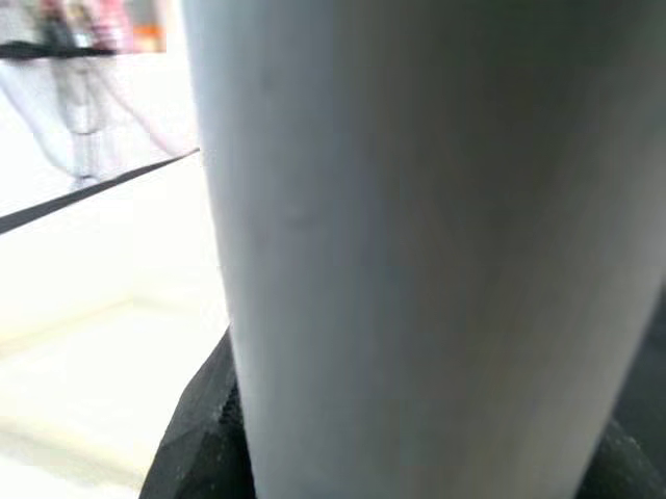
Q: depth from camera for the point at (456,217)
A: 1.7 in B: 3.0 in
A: A
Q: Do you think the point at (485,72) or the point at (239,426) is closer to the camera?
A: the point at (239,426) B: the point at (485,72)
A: B
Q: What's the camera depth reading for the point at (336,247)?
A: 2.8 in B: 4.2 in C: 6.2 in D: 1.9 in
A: D
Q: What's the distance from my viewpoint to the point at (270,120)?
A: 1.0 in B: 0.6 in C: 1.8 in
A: C
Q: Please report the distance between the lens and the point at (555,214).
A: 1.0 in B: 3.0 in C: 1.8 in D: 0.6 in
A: C
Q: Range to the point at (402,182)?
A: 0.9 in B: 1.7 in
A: B
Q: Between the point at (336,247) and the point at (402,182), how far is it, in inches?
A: 0.4 in.
